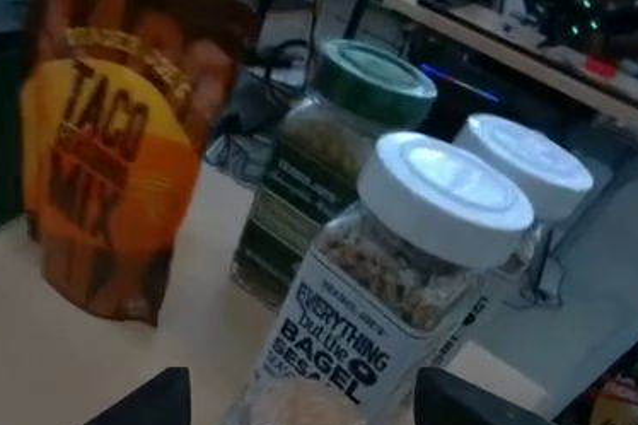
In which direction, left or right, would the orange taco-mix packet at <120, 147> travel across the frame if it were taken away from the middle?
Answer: left
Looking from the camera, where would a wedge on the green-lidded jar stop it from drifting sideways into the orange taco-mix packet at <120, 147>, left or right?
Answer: left
